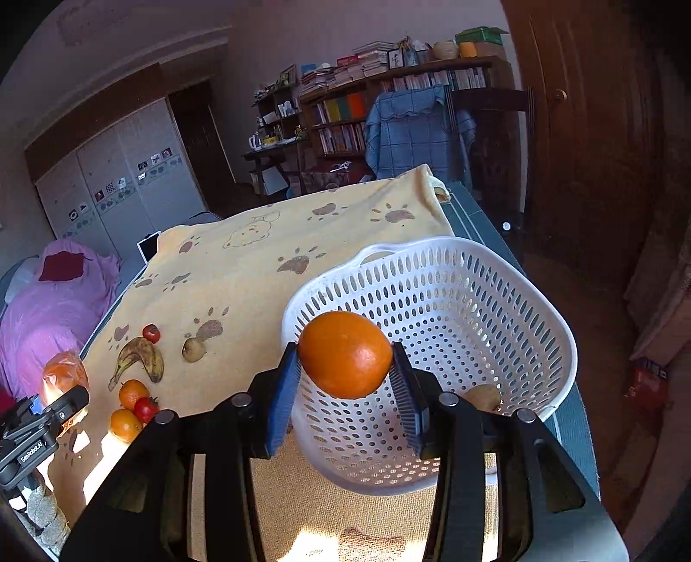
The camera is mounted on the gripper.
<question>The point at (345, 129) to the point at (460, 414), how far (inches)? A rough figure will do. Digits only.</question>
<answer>82</answer>
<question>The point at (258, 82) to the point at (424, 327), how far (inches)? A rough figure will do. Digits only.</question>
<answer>141</answer>
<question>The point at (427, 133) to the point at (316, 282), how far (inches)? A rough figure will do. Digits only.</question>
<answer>47</answer>
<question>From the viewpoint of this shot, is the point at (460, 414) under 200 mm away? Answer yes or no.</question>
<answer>Yes.</answer>
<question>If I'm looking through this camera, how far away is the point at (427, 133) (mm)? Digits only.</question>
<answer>1067</answer>
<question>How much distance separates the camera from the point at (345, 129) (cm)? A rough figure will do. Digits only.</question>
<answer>176</answer>
